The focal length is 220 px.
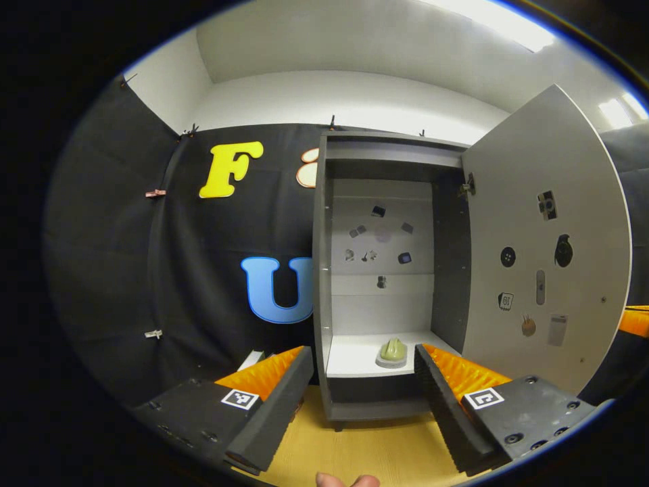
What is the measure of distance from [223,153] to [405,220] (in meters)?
0.901

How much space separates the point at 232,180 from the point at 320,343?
0.832 metres

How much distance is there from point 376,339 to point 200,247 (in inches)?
31.85

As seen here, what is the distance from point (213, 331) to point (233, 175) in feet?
2.566

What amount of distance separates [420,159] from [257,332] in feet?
2.997

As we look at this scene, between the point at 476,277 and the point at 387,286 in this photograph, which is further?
the point at 387,286

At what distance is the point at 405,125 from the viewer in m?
0.955

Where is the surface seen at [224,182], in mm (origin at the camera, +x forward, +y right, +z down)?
(869, -458, -304)

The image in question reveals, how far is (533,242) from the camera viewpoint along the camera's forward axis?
0.753 ft

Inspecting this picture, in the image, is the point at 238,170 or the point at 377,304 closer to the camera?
the point at 377,304

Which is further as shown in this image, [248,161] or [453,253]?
[248,161]

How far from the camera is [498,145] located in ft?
0.968

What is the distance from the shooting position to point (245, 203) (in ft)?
2.846

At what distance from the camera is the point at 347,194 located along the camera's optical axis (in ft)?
2.439

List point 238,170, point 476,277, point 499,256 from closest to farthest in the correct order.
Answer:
point 499,256
point 476,277
point 238,170

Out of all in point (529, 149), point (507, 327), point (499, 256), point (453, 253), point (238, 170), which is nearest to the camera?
point (529, 149)

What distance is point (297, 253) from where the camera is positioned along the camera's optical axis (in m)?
0.855

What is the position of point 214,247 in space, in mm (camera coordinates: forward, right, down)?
(837, -470, 15)

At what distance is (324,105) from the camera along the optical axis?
0.985m

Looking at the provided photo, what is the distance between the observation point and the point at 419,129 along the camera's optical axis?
949mm

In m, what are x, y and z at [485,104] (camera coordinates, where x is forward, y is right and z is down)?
(0.919, 1.100, -1.191)

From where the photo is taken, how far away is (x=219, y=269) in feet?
2.719

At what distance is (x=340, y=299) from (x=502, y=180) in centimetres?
62.3
